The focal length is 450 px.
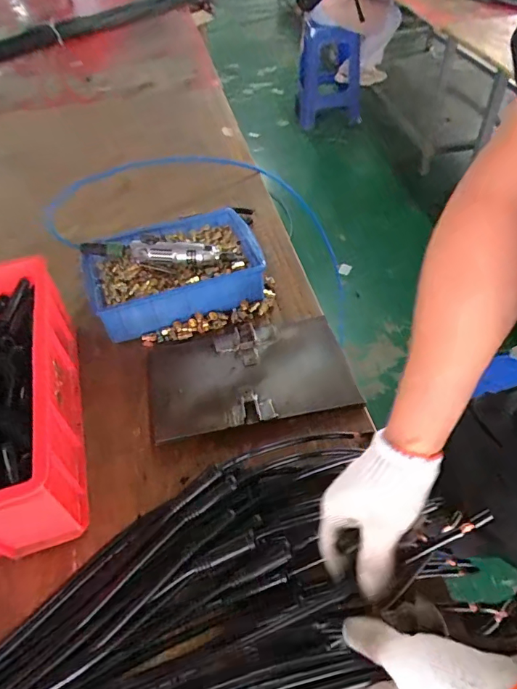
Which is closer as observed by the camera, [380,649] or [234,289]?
[380,649]

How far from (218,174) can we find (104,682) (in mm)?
981

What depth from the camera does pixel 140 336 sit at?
2.490 feet

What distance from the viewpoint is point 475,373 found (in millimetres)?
391

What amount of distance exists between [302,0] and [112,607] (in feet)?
9.161

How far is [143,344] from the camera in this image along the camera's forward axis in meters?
0.762

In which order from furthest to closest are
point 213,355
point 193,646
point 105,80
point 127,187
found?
point 105,80
point 127,187
point 213,355
point 193,646

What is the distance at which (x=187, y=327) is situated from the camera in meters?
0.764

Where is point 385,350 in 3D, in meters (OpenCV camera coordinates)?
(0.459, 0.022, 1.625)

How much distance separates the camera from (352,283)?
1.924m

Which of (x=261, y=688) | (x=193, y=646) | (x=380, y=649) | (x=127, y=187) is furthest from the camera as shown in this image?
(x=127, y=187)

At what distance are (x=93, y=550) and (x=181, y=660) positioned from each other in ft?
0.542

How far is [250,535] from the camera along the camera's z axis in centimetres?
48.1

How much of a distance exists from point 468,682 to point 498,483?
0.277 m

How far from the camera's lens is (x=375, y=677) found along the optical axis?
36.1 centimetres

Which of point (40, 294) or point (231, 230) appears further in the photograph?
point (231, 230)

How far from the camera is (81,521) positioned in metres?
0.546

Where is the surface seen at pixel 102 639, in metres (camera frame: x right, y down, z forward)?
(-0.159, 0.299, 0.458)

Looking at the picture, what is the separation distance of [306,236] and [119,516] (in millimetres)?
1499

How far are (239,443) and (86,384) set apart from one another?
259 mm

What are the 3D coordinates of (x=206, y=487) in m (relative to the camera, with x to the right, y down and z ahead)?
(-0.061, 0.168, 0.529)

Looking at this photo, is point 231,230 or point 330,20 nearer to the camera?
point 231,230

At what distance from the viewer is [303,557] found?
1.587 feet
